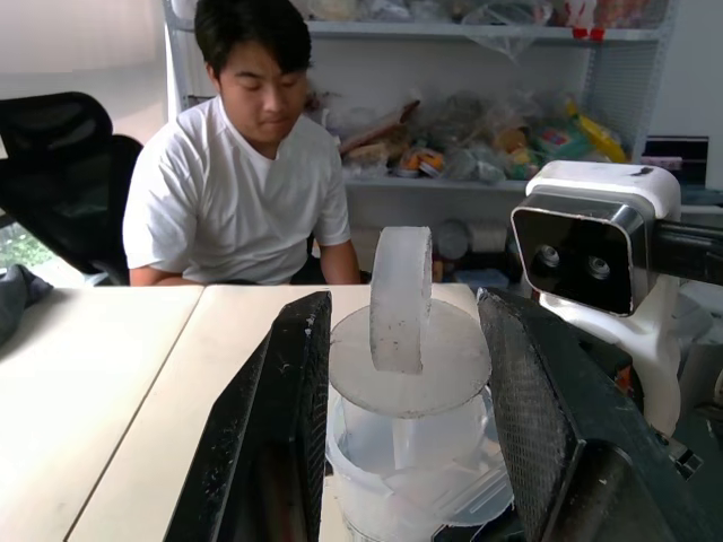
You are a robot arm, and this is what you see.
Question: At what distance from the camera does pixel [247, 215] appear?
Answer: 36 in.

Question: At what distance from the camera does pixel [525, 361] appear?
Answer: 3 in.

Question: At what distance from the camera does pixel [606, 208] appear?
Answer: 5 in.

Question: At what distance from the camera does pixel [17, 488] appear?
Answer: 13 in.

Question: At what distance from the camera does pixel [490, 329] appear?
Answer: 4 in.

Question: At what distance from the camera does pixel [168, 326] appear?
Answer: 21 in.

